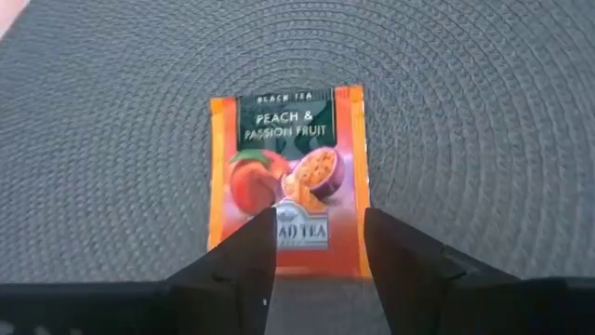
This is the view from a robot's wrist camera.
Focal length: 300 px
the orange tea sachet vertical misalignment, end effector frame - 1.5 centimetres up.
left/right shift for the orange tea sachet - 1.2 centimetres to the left.
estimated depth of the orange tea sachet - 12.2 centimetres.
